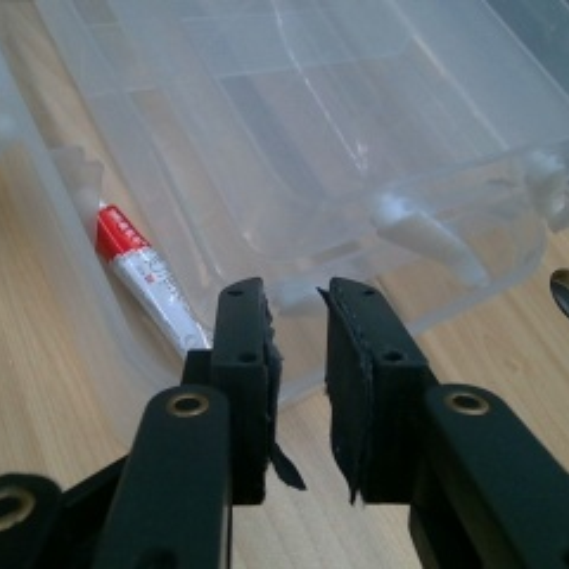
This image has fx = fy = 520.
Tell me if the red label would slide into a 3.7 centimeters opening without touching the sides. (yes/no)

yes

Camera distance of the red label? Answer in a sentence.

I'd estimate 25 centimeters.

